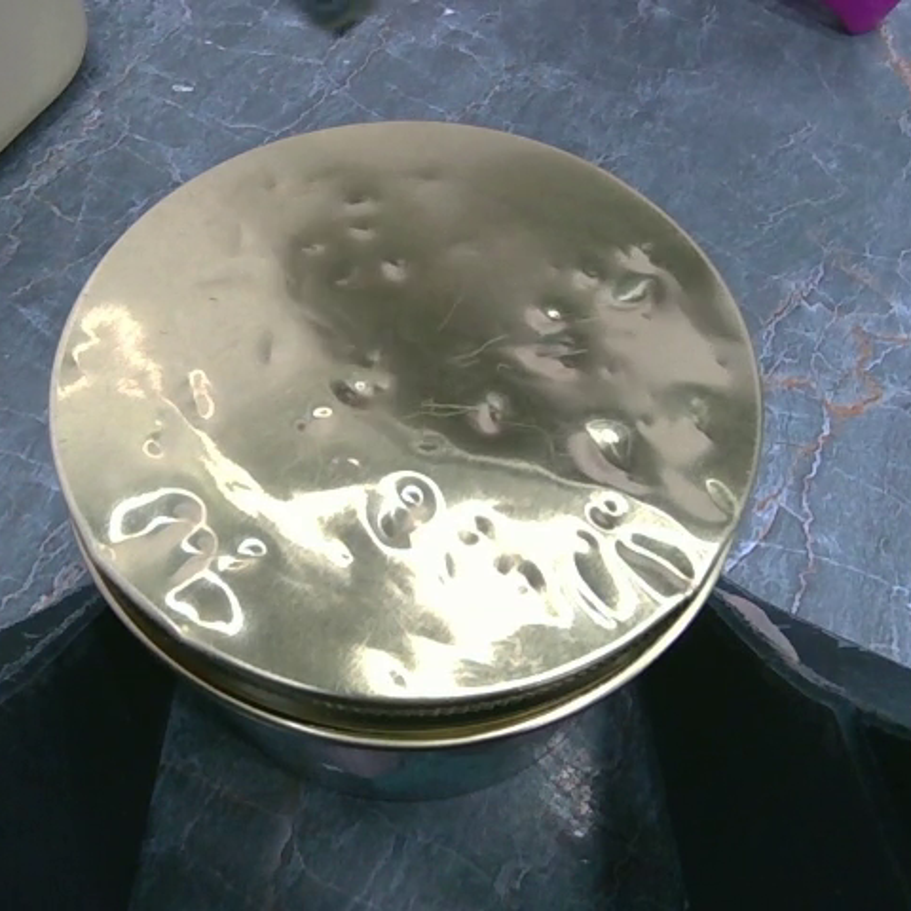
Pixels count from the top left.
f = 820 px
### distance camera the gold lid near (405, 384)
Tell me briefly.
92 millimetres or so.

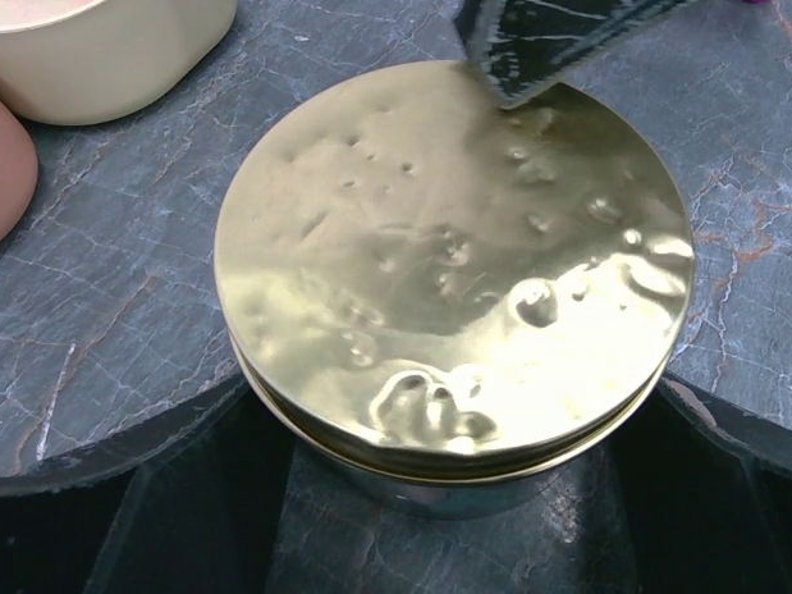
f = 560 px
### distance camera the gold lid near (454, 251)
Tell me briefly.
90 millimetres or so.

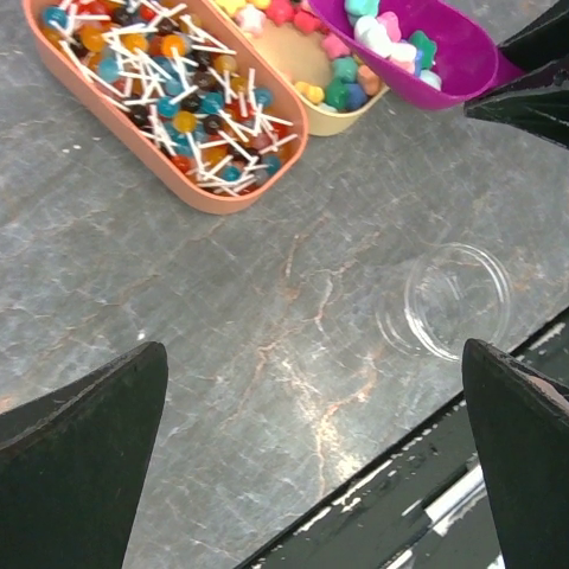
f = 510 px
### distance camera the purple scoop
Tell me briefly.
307 millimetres or so.

